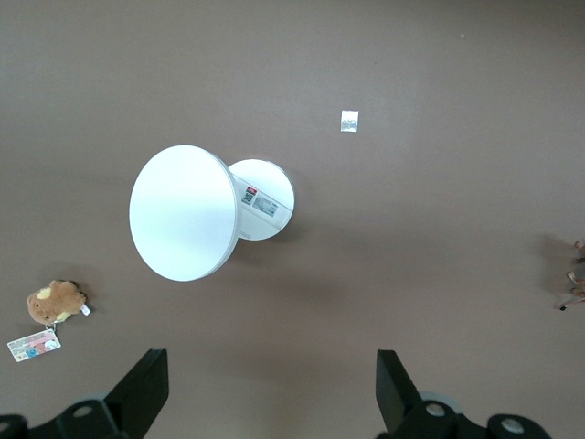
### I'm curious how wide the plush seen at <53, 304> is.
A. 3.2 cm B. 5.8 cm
B. 5.8 cm

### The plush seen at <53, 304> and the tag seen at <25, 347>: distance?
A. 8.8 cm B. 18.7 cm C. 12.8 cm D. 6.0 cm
C. 12.8 cm

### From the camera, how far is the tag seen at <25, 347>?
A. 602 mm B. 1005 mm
A. 602 mm

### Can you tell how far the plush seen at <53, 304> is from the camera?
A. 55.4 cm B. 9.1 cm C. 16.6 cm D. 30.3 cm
A. 55.4 cm

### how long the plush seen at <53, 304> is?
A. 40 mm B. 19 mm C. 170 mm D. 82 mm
D. 82 mm

